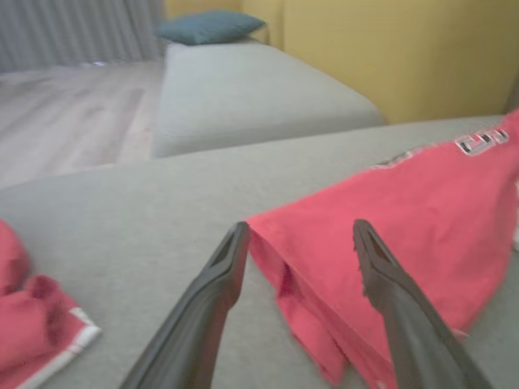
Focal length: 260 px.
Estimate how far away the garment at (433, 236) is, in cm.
21.7
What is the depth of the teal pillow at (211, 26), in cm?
147.8
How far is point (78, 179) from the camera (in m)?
0.332
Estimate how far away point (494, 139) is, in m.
0.260
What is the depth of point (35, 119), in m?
1.515
